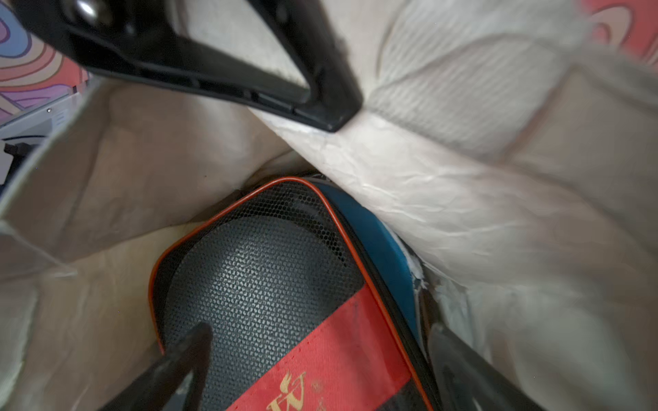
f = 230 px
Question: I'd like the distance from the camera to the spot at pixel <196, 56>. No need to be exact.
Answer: 7 centimetres.

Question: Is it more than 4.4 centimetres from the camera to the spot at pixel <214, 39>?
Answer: Yes.

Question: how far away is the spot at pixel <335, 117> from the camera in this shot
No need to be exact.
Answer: 8 centimetres.

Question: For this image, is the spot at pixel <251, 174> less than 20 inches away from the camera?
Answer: Yes.

